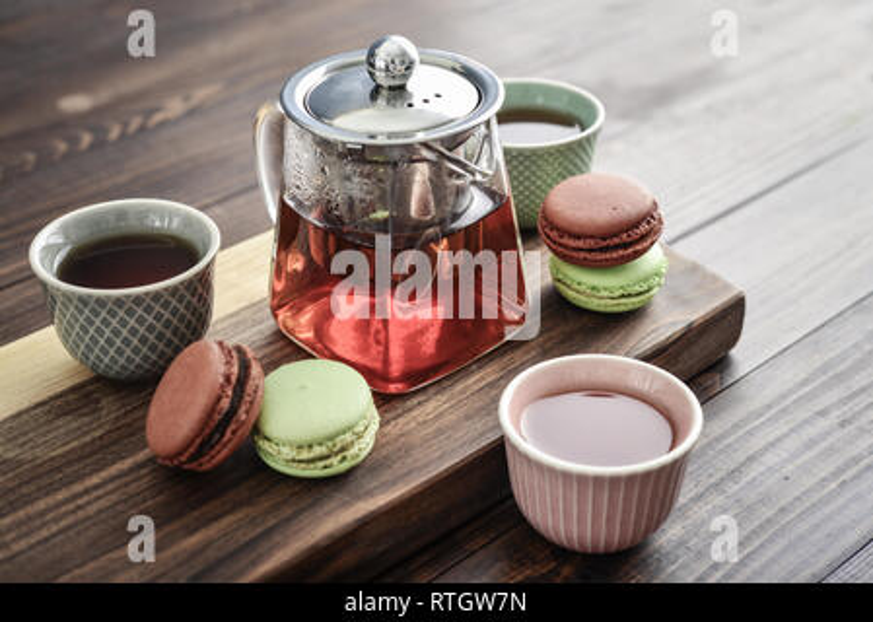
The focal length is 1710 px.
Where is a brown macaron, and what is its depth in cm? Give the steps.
Pixel: (599, 220)
Opposite edges: (539, 220), (662, 220)
Apparent size = 662 − 539 = 123 px
Real size ≈ 4.7 cm
Distance = focal length × real size ÷ apparent size = 1710 × 4.7 ÷ 123 = 65.3 cm
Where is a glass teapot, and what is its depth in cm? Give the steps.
Pixel: (391, 214)
Opposite edges: (368, 51), (415, 385)
Apparent size = √((415 − 368)² + (385 − 51)²) = 337 px
Real size ≈ 12.4 cm
Distance = focal length × real size ÷ apparent size = 1710 × 12.4 ÷ 337 = 62.9 cm
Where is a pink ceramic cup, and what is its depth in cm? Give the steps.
Pixel: (597, 488)
Opposite edges: (574, 549), (623, 358)
Apparent size = √((623 − 574)² + (549 − 358)²) = 197 px
Real size ≈ 6.7 cm
Distance = focal length × real size ÷ apparent size = 1710 × 6.7 ÷ 197 = 58.2 cm
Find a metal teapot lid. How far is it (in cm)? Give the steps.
Pixel: (391, 94)
Opposite edges: (280, 98), (502, 90)
Apparent size = √((502 − 280)² + (98 − 90)²) = 222 px
Real size ≈ 8.0 cm
Distance = focal length × real size ÷ apparent size = 1710 × 8.0 ÷ 222 = 61.6 cm
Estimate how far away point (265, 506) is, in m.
0.59
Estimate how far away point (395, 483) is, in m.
0.60
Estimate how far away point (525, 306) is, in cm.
67.7
